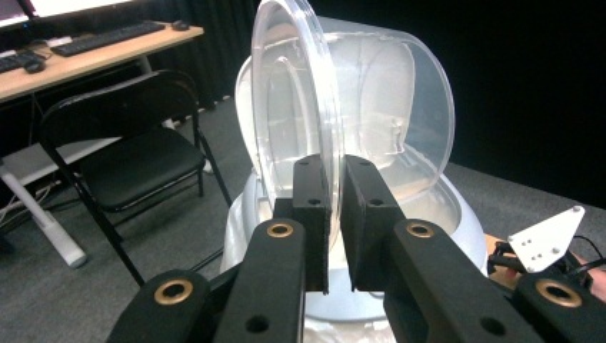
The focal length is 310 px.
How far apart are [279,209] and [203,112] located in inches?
96.67

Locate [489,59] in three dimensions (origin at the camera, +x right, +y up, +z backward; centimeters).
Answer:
(68.0, 41.1, -112.4)

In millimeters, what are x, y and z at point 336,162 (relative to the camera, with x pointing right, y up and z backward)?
(11, 3, -102)

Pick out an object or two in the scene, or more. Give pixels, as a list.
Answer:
- bin (443,215)
- cup (336,107)

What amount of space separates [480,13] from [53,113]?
132.2cm

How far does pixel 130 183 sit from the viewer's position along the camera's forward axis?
102.3cm

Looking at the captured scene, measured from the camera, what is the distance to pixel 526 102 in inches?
44.15

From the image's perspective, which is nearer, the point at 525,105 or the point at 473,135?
the point at 525,105

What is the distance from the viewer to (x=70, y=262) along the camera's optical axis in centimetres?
128.9

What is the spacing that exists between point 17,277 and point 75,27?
1.17 meters

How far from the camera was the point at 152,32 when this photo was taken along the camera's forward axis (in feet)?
4.47

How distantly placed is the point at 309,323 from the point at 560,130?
1309 millimetres

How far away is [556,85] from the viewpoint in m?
1.04

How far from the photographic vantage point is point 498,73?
3.709ft

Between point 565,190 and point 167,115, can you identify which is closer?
point 167,115

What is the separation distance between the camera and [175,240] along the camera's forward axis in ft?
4.53

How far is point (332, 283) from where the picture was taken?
0.21m

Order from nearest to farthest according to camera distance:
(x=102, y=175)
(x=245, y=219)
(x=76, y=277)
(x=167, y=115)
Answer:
(x=245, y=219) → (x=167, y=115) → (x=102, y=175) → (x=76, y=277)
